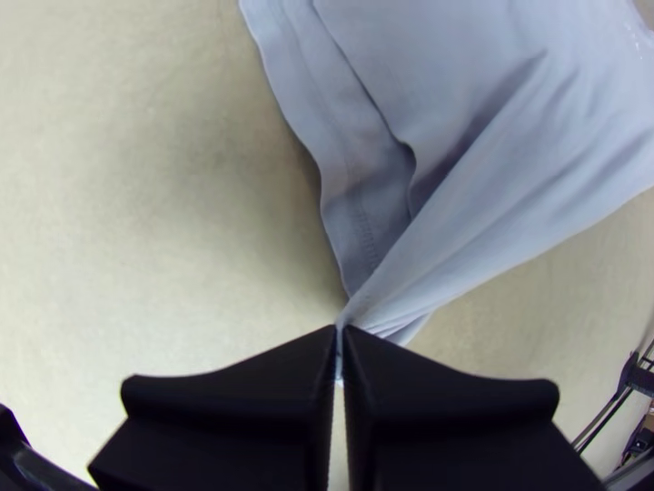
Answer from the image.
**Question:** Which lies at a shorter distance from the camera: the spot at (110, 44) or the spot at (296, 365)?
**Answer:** the spot at (296, 365)

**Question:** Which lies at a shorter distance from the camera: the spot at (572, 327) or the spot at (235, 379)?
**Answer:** the spot at (235, 379)

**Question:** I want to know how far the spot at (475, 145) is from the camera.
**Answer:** 133 mm

